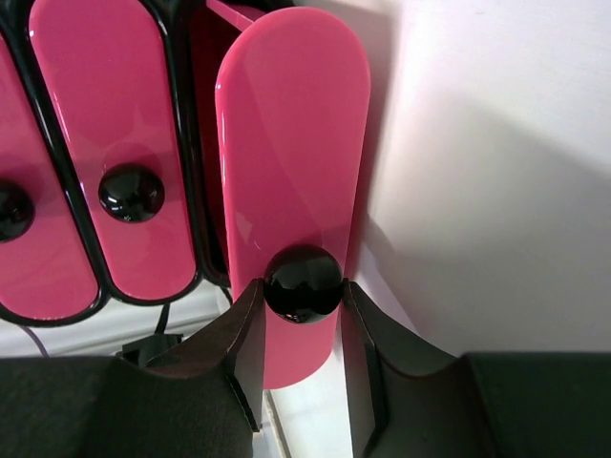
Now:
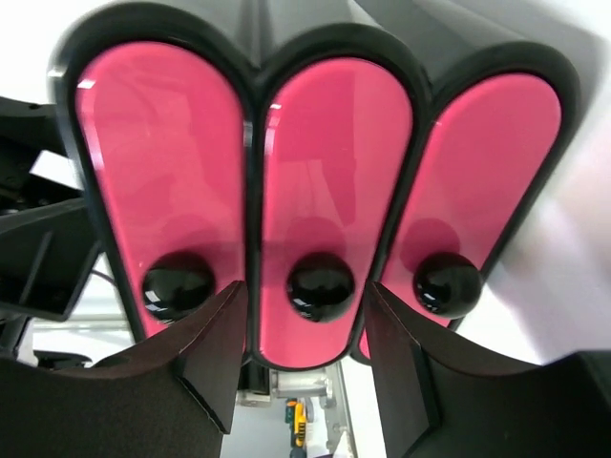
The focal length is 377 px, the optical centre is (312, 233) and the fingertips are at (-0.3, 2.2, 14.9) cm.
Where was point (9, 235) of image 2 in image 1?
out of view
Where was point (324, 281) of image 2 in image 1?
[130, 185]
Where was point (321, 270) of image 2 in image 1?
[126, 174]
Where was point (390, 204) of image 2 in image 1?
[172, 107]
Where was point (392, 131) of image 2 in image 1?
[139, 31]
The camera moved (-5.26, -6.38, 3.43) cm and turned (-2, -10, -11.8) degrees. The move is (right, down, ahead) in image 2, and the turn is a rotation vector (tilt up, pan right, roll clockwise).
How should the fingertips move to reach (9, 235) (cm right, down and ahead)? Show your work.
Match in image 1: out of view, so can't triangulate
Estimated depth ~ 18.3 cm
Right of the camera ~ -15.0 cm
Down from the camera ~ 0.1 cm
Offset = (right, down, depth) - fingertips = (-15.0, 0.1, 18.3) - (-0.3, 2.2, 14.9) = (-14.7, -2.1, 3.4) cm
Between the fingers? no
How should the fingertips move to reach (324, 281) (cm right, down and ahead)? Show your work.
Match in image 1: (130, 185)
Lens distortion: small
With the camera's turn undone = (130, 185) rotated by (2, 10, 11.8) degrees = (218, 147)
Shift in y = 147 - 281 = -134 px
Pixels from centre = 147 - 233 = -86 px
Depth = (focal length * move down - pixels from centre * move ahead) / shift = (377 * (-6.38) - (-86) * 3.43) / (-134) = (-2405.26 - (-294.98)) / (-134) = -2110.28 / (-134) = 15.7 cm
Right of the camera = (x - centre x) * depth / focal length = (324 - 312) * 15.7 / 377 = 0.5 cm
Down from the camera = (y - centre y) * depth / focal length = (281 - 233) * 15.7 / 377 = 2.0 cm
Offset = (right, down, depth) - fingertips = (0.5, 2.0, 15.7) - (-0.3, 2.2, 14.9) = (0.8, -0.2, 0.8) cm
Between the fingers? maybe
